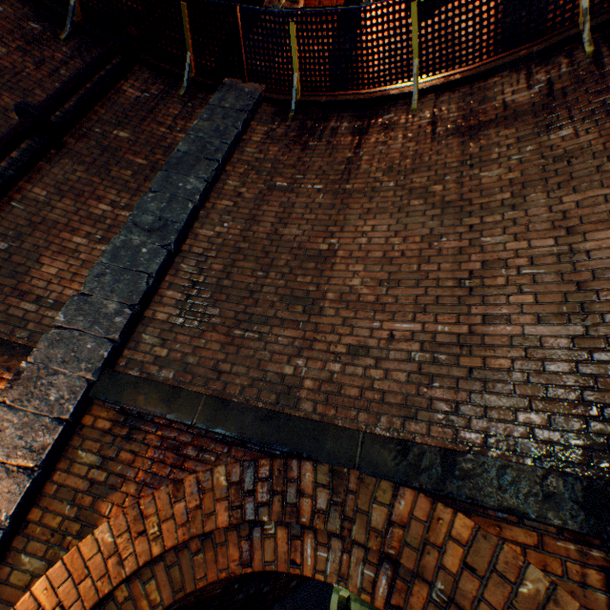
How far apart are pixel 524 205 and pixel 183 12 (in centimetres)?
526

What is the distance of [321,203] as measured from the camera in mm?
3824

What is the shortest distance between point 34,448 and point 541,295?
4194 mm

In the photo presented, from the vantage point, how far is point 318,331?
2.91 m

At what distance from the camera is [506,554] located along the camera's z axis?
1612 millimetres

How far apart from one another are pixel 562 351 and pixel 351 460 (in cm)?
164

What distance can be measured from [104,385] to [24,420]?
0.61m

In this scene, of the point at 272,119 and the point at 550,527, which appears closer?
the point at 550,527

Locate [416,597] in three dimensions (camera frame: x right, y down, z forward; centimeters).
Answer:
(65, 171, 178)

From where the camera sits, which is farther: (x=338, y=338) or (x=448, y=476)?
(x=338, y=338)

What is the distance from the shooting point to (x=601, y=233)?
2.36 metres

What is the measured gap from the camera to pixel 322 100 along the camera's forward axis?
488 centimetres

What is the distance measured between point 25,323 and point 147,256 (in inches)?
53.5

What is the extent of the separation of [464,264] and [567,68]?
2.85m

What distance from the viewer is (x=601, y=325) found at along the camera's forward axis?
206 centimetres

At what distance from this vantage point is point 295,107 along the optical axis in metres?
4.89

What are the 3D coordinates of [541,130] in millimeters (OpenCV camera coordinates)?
(2474, -1827, 3186)

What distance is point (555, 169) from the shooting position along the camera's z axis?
287cm

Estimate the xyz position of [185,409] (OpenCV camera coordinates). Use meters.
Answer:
(-1.04, 0.91, 2.65)

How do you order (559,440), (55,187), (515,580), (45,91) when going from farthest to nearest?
1. (45,91)
2. (55,187)
3. (559,440)
4. (515,580)

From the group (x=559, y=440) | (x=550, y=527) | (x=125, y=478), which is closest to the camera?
(x=550, y=527)

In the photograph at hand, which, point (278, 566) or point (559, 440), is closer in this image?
point (559, 440)

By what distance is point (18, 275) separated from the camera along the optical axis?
3.31 m
